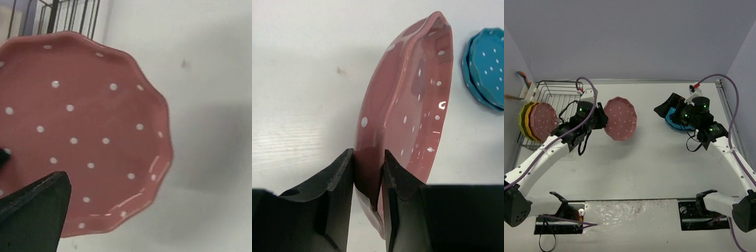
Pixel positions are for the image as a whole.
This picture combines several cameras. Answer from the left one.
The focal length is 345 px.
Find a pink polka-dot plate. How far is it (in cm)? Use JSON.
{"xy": [68, 128], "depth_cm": 31.8}
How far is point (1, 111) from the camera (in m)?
0.310
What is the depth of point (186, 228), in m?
0.437
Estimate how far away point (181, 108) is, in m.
0.474
